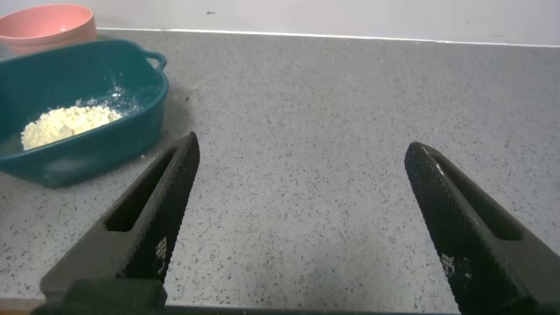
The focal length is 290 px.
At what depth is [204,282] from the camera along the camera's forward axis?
9.88 inches

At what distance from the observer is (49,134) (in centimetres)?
35.7

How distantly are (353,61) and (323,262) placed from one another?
0.419 meters

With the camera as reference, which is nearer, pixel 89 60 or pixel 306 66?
pixel 89 60

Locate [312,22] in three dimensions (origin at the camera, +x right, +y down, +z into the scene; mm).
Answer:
(74, -294, 602)

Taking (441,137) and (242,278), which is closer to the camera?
(242,278)

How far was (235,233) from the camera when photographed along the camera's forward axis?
28.6 centimetres

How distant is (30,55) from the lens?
36.9 cm

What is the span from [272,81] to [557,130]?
1.432 feet

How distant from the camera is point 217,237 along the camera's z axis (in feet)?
0.927

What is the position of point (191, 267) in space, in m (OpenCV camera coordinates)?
(-0.080, 0.098, 0.260)

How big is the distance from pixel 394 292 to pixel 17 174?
0.377m

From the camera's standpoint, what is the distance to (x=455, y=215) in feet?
0.274

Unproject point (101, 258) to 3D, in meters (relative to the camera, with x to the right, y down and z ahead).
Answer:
(-0.040, 0.022, 0.064)

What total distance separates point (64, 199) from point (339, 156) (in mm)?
325

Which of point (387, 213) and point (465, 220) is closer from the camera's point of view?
point (465, 220)

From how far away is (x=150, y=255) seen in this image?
7.4 centimetres

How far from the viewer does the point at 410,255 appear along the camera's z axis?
27.3cm

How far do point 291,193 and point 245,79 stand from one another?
0.262m

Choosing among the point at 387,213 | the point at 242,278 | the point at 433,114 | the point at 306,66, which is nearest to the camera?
the point at 242,278

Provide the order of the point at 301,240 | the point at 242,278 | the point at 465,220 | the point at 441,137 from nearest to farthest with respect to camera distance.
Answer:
the point at 465,220 → the point at 242,278 → the point at 301,240 → the point at 441,137

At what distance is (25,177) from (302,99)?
0.361 m

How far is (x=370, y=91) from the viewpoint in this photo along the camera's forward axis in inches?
18.79
